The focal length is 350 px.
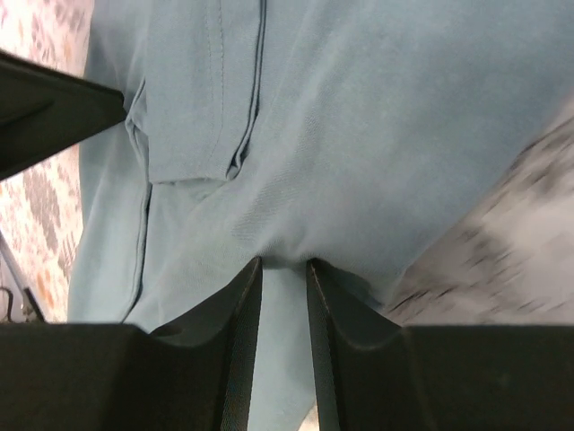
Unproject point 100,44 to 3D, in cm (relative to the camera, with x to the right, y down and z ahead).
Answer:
(-12.4, -11.5, 23.0)

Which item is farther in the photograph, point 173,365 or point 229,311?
point 229,311

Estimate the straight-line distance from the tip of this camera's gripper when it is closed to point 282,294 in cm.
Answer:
2.1

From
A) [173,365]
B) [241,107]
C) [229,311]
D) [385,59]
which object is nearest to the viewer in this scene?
[173,365]

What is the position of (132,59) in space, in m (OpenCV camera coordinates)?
(-0.091, -0.094, 0.206)

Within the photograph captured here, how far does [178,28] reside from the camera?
166 millimetres

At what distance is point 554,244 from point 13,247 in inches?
29.80

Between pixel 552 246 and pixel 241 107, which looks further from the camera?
pixel 241 107

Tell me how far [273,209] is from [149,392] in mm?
110

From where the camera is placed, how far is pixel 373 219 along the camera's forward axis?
121 mm

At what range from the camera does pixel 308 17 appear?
126mm

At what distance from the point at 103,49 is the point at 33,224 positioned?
0.363 m

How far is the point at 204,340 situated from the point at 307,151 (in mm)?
89

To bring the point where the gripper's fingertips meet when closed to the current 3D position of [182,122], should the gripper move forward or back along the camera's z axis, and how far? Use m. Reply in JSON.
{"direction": "forward", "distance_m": 0.025}

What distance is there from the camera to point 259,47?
14.2 centimetres

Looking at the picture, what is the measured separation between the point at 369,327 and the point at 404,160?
0.194 feet

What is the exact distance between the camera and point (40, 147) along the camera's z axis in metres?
0.188

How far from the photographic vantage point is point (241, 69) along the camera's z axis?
0.490 ft

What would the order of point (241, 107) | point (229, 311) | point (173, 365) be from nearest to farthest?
point (173, 365) < point (229, 311) < point (241, 107)

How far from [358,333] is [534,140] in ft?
0.236

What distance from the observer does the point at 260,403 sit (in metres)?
0.187

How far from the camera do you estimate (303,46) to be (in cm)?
12.9

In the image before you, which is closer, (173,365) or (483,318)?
(173,365)

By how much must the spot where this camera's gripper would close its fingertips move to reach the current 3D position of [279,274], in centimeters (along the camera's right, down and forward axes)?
(-0.2, 0.6, 1.1)

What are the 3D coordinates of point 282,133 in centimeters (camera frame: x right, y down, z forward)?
(-0.2, -3.4, 14.1)

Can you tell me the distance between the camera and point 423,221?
4.42 inches

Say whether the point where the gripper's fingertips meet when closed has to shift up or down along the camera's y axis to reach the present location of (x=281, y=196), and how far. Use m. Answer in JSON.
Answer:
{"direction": "up", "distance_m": 0.029}
